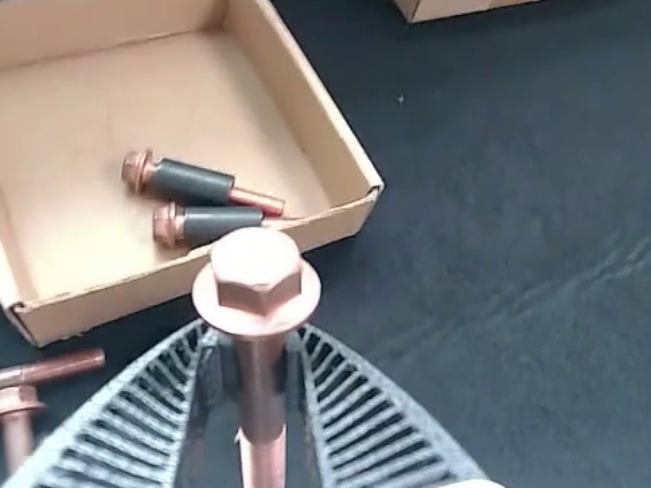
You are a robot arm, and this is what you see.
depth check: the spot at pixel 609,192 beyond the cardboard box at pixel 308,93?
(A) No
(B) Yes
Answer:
B
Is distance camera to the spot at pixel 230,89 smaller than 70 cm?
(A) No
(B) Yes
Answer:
B
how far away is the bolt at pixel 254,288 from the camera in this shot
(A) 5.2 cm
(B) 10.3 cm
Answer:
B
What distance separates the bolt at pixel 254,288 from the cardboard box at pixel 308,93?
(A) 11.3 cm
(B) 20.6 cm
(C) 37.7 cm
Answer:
B
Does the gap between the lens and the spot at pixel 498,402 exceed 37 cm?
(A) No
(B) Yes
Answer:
A
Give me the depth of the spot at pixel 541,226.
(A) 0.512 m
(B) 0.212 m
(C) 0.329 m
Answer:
C
